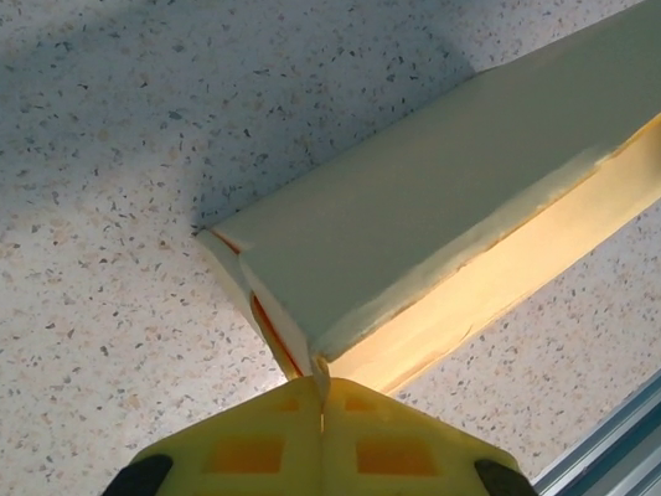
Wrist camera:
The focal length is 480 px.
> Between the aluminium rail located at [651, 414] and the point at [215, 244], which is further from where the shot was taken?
the aluminium rail located at [651, 414]
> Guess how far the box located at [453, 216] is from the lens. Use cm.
10.4 cm
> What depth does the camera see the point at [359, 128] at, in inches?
8.5 in
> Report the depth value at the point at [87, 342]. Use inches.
7.3 in
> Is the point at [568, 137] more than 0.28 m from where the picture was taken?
no
